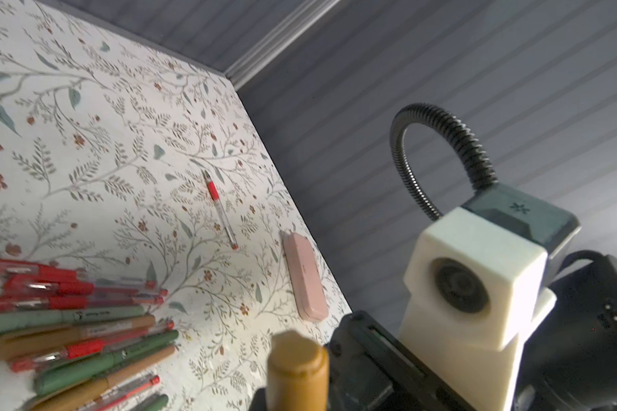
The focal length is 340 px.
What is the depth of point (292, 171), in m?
0.900
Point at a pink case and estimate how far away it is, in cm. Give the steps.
Location: (300, 255)
Endpoints: (293, 233), (316, 322)
Apparent span = √((316 − 293)² + (322 − 233)²) = 92 px
Actual span ≈ 16.6 cm
Depth = focal length × actual span ÷ apparent span = 340 × 16.6 ÷ 92 = 61.3 cm
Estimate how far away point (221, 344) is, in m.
0.420
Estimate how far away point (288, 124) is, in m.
0.888
